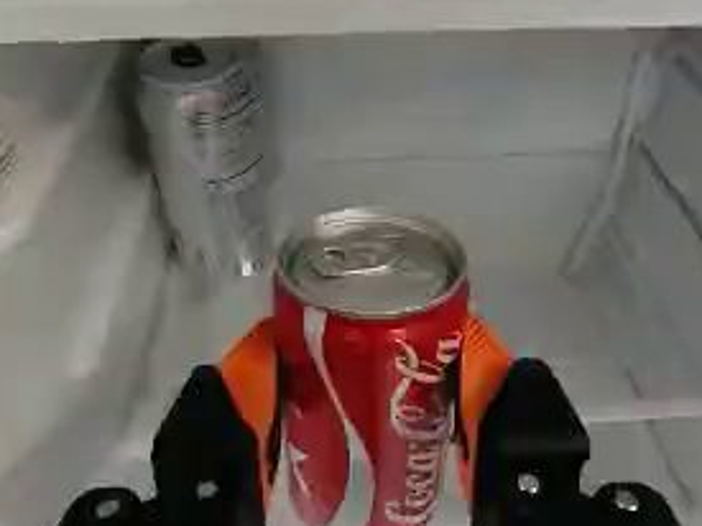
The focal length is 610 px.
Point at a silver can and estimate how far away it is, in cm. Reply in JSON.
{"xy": [200, 85], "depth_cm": 31.4}
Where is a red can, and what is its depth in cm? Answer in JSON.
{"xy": [371, 310], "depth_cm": 16.3}
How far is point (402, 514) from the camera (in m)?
0.203
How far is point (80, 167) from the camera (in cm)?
28.0
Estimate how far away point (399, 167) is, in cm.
55.4
